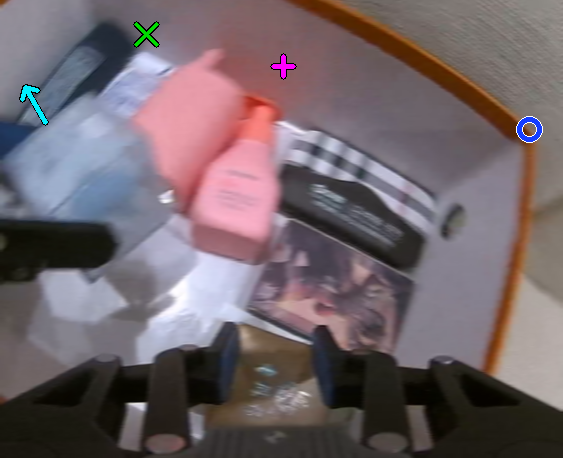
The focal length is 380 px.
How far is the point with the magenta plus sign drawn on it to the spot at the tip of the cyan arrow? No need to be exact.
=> 17 cm
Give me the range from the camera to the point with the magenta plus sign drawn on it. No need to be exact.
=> 21 cm
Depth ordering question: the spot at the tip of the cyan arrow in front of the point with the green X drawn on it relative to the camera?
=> Yes
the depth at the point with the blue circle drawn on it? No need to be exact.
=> 16 cm
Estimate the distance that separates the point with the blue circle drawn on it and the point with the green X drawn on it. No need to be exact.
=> 24 cm
